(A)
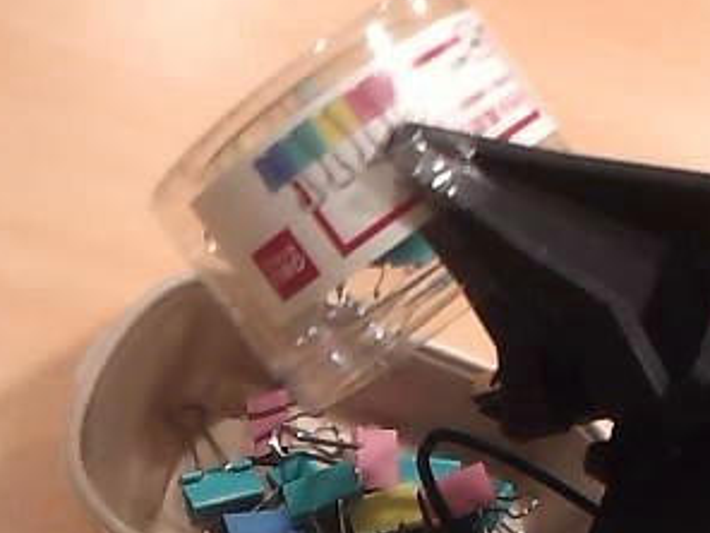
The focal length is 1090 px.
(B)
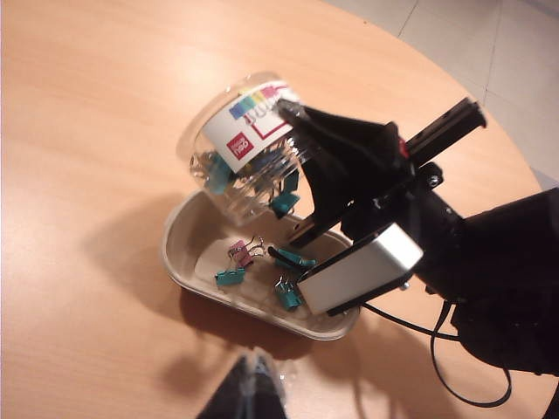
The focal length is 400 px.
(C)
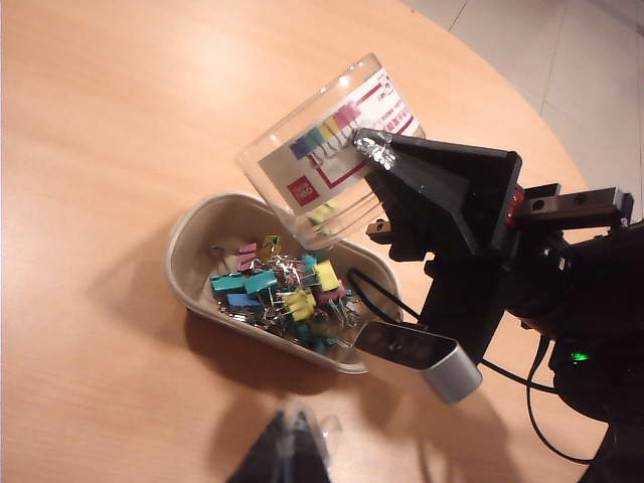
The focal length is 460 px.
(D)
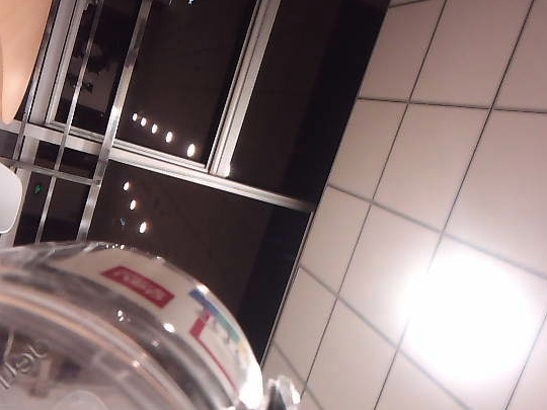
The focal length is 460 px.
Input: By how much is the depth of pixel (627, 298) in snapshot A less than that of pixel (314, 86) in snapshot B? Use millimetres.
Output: 371 mm
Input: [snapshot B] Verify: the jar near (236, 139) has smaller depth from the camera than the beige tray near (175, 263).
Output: yes
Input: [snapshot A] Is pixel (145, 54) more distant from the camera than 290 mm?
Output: yes
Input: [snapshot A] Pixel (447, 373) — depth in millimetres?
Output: 394 mm
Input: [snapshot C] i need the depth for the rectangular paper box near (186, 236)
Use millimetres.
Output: 356 mm
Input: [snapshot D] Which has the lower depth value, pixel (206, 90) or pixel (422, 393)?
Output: pixel (422, 393)
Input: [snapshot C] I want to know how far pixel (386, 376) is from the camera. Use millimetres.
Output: 240 mm
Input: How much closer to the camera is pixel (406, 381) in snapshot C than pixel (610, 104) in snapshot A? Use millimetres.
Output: 353 mm
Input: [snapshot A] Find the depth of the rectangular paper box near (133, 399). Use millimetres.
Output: 376 mm
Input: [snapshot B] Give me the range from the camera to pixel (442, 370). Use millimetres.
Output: 400 mm
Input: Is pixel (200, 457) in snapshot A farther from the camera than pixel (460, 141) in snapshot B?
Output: no
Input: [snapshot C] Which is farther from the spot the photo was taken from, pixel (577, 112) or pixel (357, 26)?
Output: pixel (577, 112)
